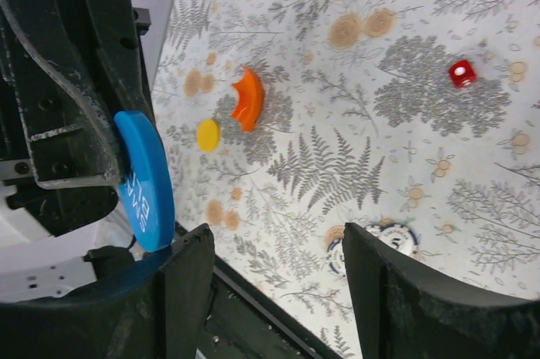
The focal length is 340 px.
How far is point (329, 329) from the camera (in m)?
0.376
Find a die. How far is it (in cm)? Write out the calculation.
Position in the image: (461, 72)
Edge pixels: (456, 63), (468, 85)
Apparent size = √((468 − 456)² + (85 − 63)²) = 25 px
Physical size ≈ 2.1 cm
Distance = focal length × physical size ÷ apparent size = 340 × 2.1 ÷ 25 = 28.6 cm
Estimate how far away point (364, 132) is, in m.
0.357
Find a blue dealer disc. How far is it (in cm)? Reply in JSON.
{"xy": [146, 189], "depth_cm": 10.5}
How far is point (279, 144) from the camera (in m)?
0.430
